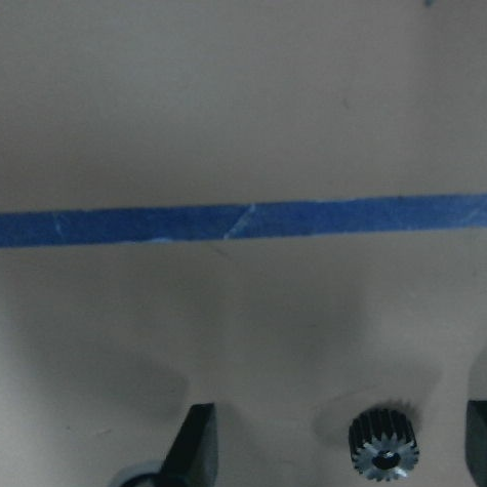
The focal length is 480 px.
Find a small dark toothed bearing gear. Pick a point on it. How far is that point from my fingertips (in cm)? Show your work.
Where the fingertips would meet: at (338, 418), depth: about 16.0 cm
Small dark toothed bearing gear: at (384, 451), depth: about 15.5 cm
Forward = object depth - fingertip depth = 15.5 - 16.0 = -0.5 cm
Right of the fingertips: about 1.5 cm
Down from the fingertips: about 0.9 cm
Distance = sqrt(forward^2 + right^2 + down^2) = sqrt((-0.5)^2 + 1.5^2 + 0.9^2) = 1.8 cm
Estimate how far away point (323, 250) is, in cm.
13.2
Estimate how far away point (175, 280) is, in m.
0.134
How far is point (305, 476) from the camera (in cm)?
17.1
